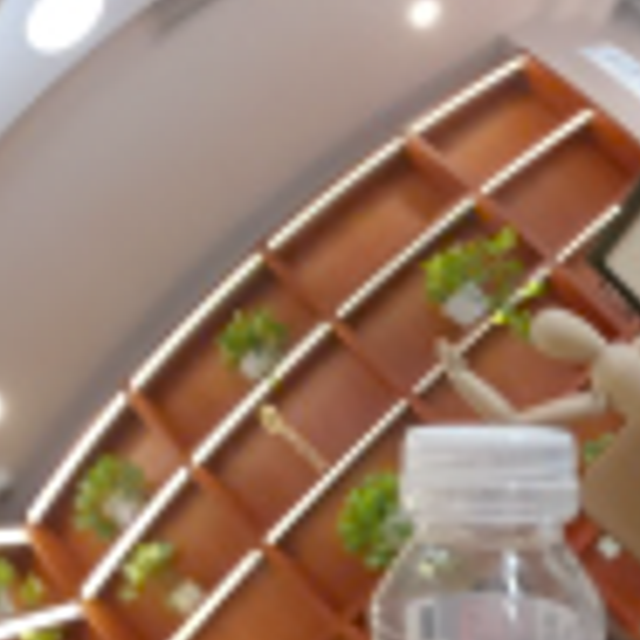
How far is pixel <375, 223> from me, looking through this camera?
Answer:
2.712 m
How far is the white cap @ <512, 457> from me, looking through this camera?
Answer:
0.093 m
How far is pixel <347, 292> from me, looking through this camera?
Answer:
2.627 m
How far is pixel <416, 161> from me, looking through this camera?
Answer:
2.704 m
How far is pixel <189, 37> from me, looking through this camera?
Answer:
1.667 m
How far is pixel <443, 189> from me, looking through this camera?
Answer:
2.685 m
